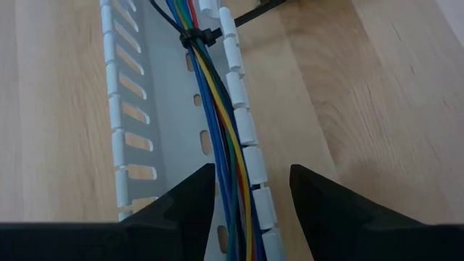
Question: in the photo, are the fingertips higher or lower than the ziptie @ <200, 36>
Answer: The fingertips are lower in the photo.

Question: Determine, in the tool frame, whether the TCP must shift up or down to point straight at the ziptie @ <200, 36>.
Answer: Move up.

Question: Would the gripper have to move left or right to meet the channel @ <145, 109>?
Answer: Left!

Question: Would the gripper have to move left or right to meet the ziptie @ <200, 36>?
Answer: Left!

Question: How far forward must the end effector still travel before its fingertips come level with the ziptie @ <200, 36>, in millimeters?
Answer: 33 millimeters along the approach axis.

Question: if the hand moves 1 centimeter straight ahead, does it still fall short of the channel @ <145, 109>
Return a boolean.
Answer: True

